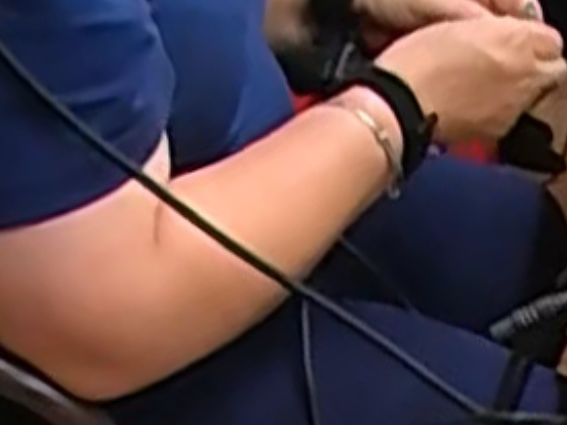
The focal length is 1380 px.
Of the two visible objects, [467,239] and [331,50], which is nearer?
[331,50]

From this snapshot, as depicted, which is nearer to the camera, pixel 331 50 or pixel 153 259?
pixel 153 259

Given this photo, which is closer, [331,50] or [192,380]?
[192,380]

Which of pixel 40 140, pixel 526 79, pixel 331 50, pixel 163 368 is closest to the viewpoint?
pixel 40 140

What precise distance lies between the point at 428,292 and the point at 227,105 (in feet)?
1.712

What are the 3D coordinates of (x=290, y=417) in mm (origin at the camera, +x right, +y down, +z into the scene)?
(4, 118, 794)

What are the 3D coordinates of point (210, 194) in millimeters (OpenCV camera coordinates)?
(-40, -10, 783)

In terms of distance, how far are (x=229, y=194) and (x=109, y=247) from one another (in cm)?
11.2

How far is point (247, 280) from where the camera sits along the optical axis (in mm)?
739

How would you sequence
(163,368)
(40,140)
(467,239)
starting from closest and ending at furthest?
(40,140) < (163,368) < (467,239)

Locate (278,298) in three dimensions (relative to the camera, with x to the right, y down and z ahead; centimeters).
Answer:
(-0.3, 4.7, 75.9)

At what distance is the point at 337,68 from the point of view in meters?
0.966

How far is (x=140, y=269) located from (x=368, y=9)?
1.078ft

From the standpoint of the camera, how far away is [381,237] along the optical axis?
1.151 metres

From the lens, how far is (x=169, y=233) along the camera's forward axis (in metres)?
0.704

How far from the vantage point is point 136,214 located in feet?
2.287

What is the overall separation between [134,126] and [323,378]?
0.612 ft

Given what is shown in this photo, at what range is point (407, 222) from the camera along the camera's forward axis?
115.8 cm

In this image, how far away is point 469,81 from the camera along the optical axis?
82.2 centimetres

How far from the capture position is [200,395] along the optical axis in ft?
2.530

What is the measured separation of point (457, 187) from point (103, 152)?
0.525 metres

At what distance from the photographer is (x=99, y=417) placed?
2.508 ft

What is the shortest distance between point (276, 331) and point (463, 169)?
41.2 cm
